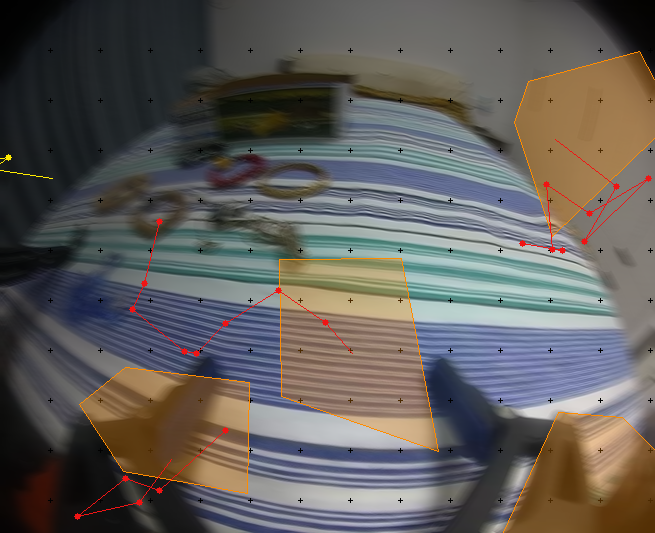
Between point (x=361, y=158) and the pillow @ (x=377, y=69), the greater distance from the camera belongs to the pillow @ (x=377, y=69).
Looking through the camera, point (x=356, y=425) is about 4 in away.
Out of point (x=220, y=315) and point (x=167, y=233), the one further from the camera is point (x=167, y=233).
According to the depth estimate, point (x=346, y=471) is 3 in from the camera.
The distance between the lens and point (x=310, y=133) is 12 in.
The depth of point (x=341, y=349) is 5 in.
